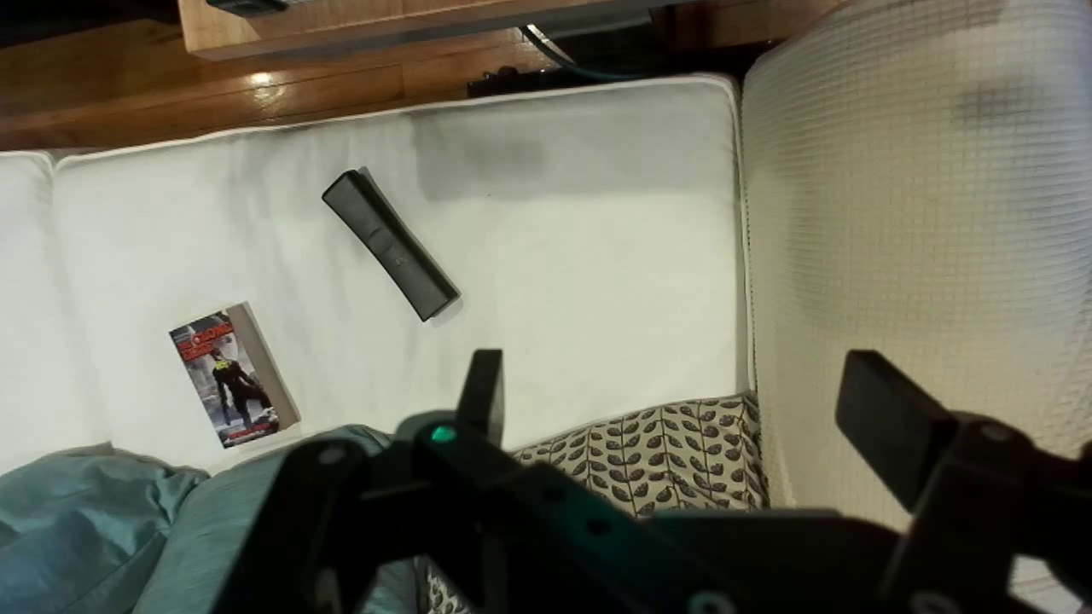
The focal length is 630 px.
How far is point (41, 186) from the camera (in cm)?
88.7
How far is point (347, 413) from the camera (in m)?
0.816
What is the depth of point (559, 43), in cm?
69.4
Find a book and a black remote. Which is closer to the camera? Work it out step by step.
Book: pixel (222, 348), depth: about 80.4 cm
Black remote: pixel (354, 197), depth: about 72.7 cm
Compare the depths: 72.7 < 80.4
Answer: black remote
